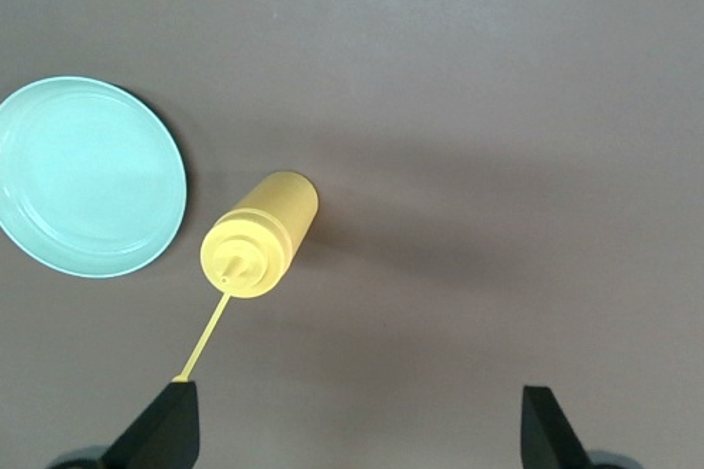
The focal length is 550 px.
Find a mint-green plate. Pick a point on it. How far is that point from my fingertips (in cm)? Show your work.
Where the fingertips would meet: at (365, 397), depth ≈ 16.4 cm
Mint-green plate: at (83, 179), depth ≈ 54.8 cm
Ahead = object depth - fingertip depth = 54.8 - 16.4 = 38.4 cm
Right of the fingertips ≈ -30.9 cm
Down from the fingertips ≈ -7.7 cm
Total distance = sqrt(ahead^2 + right^2 + down^2) = sqrt(38.4^2 + (-30.9)^2 + (-7.7)^2) = 49.9 cm
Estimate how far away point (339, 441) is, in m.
0.631
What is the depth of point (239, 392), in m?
0.615
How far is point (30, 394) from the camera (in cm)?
61.7
